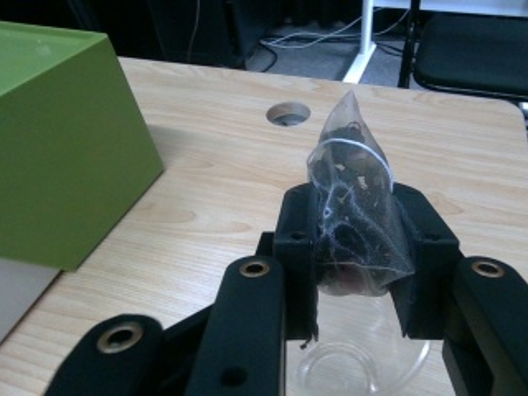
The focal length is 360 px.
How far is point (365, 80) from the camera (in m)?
1.64
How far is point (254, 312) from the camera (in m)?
0.06
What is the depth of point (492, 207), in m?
0.29
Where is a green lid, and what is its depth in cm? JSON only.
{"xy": [40, 141], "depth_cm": 22.0}
